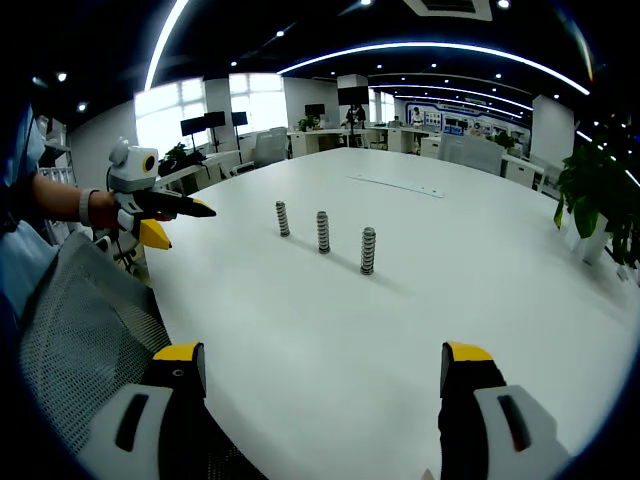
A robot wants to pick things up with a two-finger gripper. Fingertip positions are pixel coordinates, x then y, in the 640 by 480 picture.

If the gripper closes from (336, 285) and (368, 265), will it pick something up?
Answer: No

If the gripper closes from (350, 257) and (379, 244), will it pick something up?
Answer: Yes

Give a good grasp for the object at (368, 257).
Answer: [[352, 251], [383, 253]]

